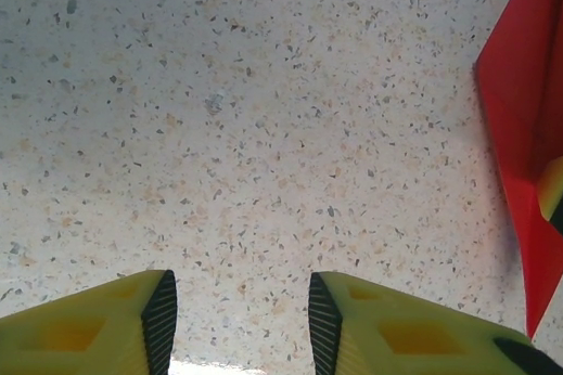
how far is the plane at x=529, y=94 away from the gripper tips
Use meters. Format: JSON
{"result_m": 0.213}
